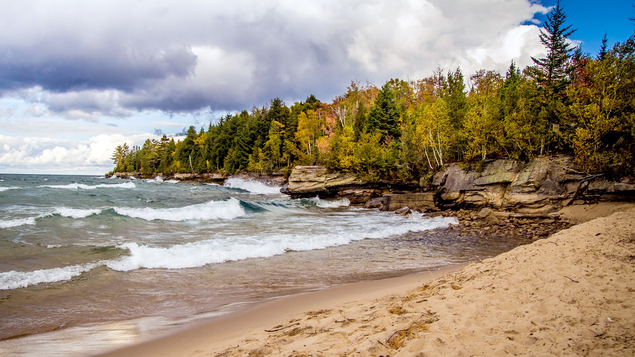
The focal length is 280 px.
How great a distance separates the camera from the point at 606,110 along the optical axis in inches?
709

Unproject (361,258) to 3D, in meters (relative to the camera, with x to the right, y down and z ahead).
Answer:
(1.64, 2.94, 10.13)

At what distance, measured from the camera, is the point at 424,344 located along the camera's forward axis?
3182 mm

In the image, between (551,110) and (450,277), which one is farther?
(551,110)

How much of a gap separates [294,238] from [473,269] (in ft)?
26.6

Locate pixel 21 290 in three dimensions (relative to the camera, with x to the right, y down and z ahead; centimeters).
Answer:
(-714, 269, 665)

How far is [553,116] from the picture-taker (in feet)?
71.7

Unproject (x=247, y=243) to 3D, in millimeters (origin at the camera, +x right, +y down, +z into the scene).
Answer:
(-2928, 2734, 11539)

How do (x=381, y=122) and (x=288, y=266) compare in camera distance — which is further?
(x=381, y=122)

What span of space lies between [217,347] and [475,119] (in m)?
26.3

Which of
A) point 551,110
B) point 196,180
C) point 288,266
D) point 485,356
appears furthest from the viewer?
point 196,180

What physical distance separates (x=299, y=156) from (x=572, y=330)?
47585 millimetres

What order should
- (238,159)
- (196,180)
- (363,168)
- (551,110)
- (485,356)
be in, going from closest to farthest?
(485,356)
(551,110)
(363,168)
(238,159)
(196,180)

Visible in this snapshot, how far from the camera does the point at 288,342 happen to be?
3760mm

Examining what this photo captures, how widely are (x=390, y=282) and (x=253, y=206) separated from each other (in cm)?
1908

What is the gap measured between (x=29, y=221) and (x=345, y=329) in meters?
17.6

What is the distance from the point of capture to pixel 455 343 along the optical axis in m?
3.15

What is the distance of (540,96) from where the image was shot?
931 inches

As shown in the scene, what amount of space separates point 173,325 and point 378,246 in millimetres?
8960

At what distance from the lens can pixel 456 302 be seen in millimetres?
4320

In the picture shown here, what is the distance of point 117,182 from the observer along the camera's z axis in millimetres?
64062

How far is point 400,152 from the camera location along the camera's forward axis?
106 ft

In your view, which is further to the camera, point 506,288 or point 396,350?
point 506,288
